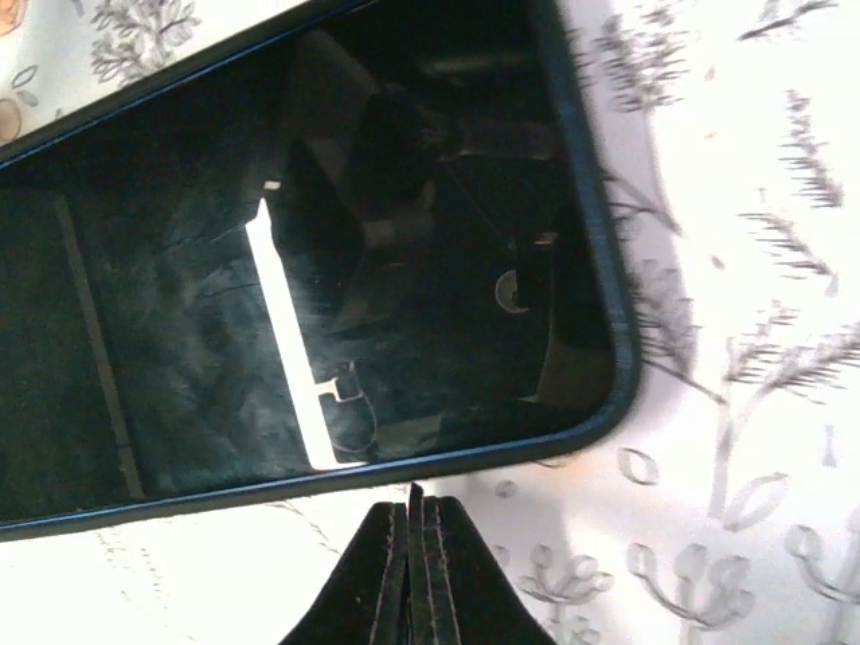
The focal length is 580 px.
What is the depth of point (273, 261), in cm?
10.6
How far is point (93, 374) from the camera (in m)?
0.121
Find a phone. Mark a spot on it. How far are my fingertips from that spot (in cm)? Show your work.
Where the fingertips would meet: pixel (419, 532), depth ≈ 9.5 cm
Phone: pixel (269, 296), depth ≈ 10.7 cm
Forward = object depth - fingertip depth = 10.7 - 9.5 = 1.2 cm
Right of the fingertips ≈ -2.8 cm
Down from the fingertips ≈ -4.0 cm
Straight-line distance = √(forward² + right² + down²) = √(1.2² + (-2.8)² + (-4.0)²) = 5.0 cm
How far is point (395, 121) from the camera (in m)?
0.096
